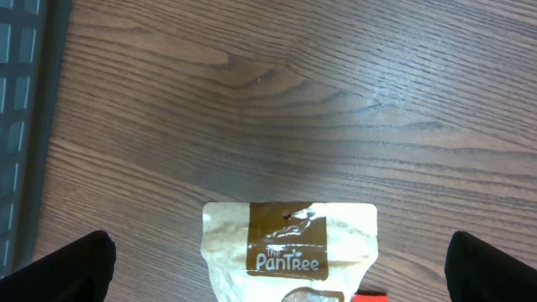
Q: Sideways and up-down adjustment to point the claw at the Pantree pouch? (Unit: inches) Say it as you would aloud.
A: one inch right, five inches down
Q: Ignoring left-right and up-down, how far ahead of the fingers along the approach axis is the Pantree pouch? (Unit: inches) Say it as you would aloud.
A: five inches
